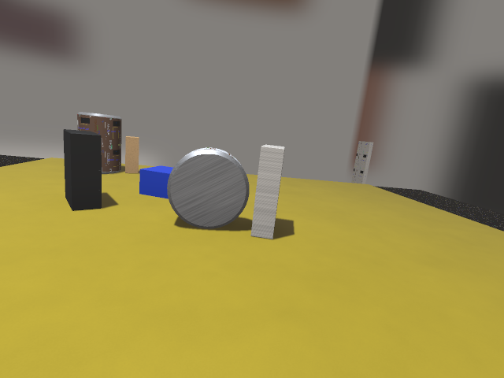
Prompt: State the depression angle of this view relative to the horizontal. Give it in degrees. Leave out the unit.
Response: 12

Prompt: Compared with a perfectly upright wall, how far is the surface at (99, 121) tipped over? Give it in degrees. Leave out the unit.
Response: 0

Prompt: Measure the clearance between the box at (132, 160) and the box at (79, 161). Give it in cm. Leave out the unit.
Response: 18.8

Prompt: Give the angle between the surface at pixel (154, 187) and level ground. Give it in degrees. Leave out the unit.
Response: 90

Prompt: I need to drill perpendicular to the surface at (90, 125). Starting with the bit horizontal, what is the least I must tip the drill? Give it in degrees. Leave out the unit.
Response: 0

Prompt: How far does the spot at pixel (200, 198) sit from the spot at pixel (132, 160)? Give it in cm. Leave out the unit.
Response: 32.9

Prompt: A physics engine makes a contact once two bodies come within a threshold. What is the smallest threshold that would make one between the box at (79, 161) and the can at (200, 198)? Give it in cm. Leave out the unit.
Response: 8.3

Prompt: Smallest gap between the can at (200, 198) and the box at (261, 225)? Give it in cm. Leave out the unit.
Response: 0.8

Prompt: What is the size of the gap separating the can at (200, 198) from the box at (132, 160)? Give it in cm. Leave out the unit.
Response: 28.3

